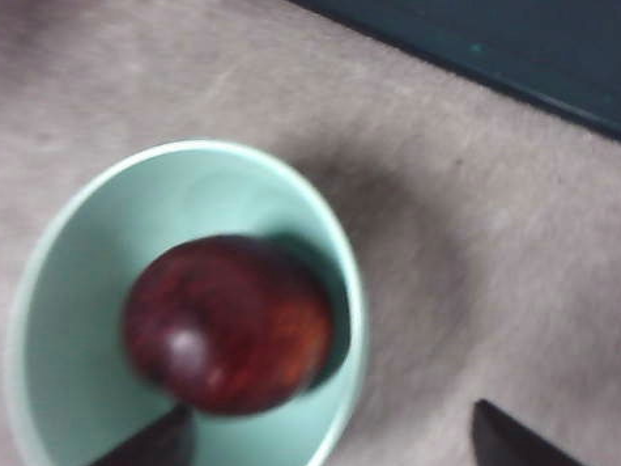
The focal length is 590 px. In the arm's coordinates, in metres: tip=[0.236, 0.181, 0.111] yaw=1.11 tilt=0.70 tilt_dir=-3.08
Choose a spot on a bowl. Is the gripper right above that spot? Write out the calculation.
Bowl: at (67, 268)
Where the gripper would land: (429, 418)
Offset right in the picture ≈ -0.102 m
Offset up in the picture ≈ 0.046 m
Picture right, in the arm's axes = (cos(yaw), sin(yaw)) = (cos(1.11), sin(1.11)) = (0.445, 0.896)
Picture up, in the arm's axes = (-sin(yaw), cos(yaw)) = (-0.896, 0.445)
Move = offset right · picture right + offset up · picture up = -0.102 · (0.445, 0.896) + 0.046 · (-0.896, 0.445) = (-0.087, -0.071) m
New position = tip + move = (0.236, 0.181) + (-0.087, -0.071) = (0.149, 0.110) m
Length of the move = √((-0.087)² + (-0.071)²) = 0.112 m
Lined up (within 0.02 m)? 0.112 ≥ 0.02, so no
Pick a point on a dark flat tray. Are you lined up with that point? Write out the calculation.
Dark flat tray: at (554, 34)
Where the gripper would land: (429, 418)
Offset right in the picture ≈ 0.050 m
Offset up in the picture ≈ 0.129 m
Picture right, in the arm's axes = (cos(yaw), sin(yaw)) = (cos(1.11), sin(1.11)) = (0.445, 0.896)
Picture up, in the arm's axes = (-sin(yaw), cos(yaw)) = (-0.896, 0.445)
Move = offset right · picture right + offset up · picture up = 0.050 · (0.445, 0.896) + 0.129 · (-0.896, 0.445) = (-0.093, 0.102) m
New position = tip + move = (0.236, 0.181) + (-0.093, 0.102) = (0.143, 0.283) m
Length of the move = √((-0.093)² + 0.102²) = 0.138 m
Lined up (within 0.02 m)? 0.138 ≥ 0.02, so no
